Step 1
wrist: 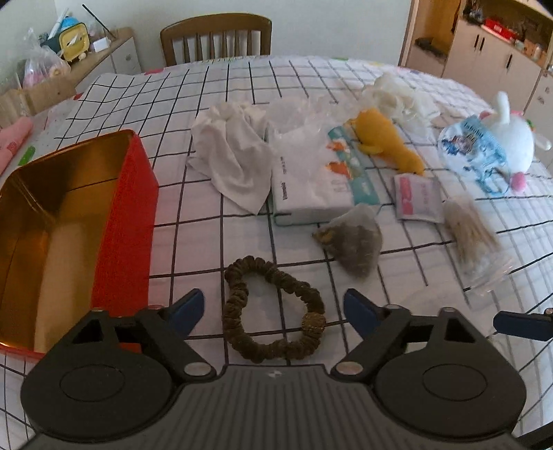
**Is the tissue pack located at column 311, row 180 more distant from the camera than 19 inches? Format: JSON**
{"result": false}

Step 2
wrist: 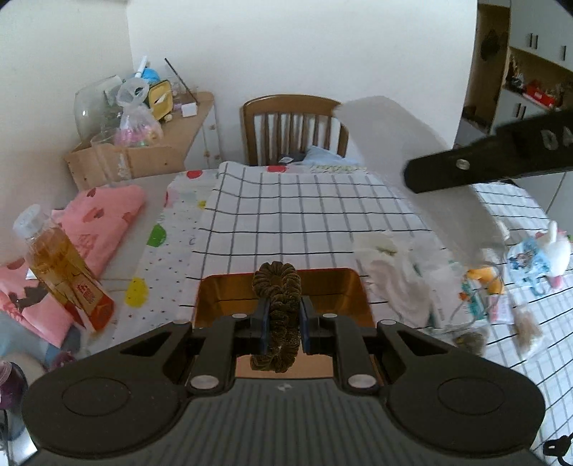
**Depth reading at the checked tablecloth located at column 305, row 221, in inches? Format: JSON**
{"result_in": 18}

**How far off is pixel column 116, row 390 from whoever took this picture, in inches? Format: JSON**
{"result_in": 2}

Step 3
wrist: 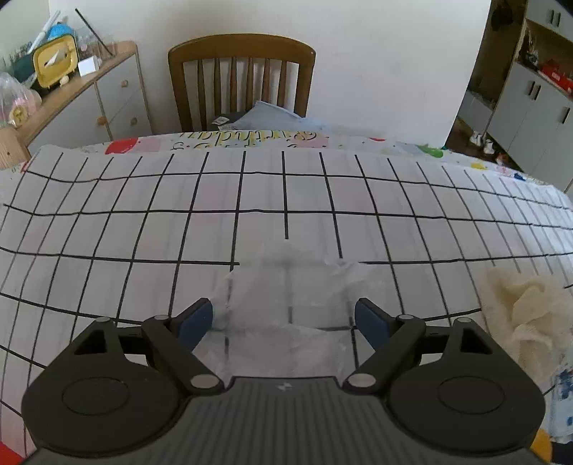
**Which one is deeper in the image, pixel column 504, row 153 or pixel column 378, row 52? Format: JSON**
{"result": "pixel column 504, row 153"}

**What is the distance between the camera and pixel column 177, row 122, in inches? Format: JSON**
{"result_in": 35}

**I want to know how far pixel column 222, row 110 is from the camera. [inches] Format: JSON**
{"result_in": 33}

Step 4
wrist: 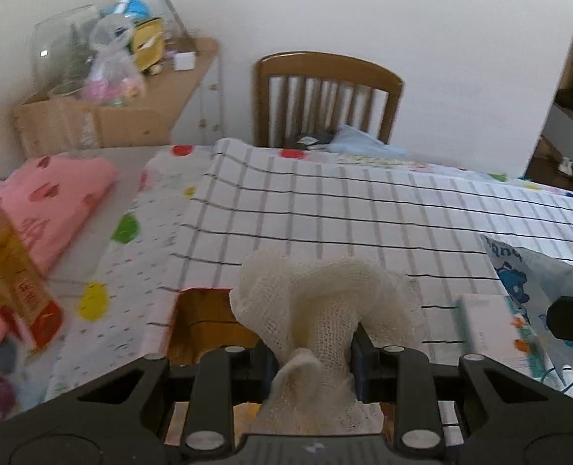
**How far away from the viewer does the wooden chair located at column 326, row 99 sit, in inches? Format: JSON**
{"result_in": 45}

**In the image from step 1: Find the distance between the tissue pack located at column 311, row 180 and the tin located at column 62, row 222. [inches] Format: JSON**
{"result_in": 10}

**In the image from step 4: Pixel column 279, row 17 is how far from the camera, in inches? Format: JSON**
{"result_in": 40}

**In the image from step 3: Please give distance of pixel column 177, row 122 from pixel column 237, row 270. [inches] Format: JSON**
{"result_in": 36}

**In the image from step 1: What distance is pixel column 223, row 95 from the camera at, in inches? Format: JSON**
{"result_in": 13}

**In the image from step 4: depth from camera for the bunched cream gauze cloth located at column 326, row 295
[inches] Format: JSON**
{"result_in": 5}

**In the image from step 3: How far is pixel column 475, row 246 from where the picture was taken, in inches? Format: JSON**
{"result_in": 8}

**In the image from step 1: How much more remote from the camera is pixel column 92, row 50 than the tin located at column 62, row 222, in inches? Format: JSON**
{"result_in": 15}

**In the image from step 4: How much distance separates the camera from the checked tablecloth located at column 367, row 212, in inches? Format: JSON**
{"result_in": 20}

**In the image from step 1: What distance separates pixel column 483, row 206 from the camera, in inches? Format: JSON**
{"result_in": 9}

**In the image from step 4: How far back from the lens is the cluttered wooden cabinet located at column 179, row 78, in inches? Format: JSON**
{"result_in": 33}

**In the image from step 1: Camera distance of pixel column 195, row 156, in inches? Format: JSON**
{"result_in": 10}

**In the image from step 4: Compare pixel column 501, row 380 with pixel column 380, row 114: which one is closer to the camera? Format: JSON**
{"result": "pixel column 501, row 380"}

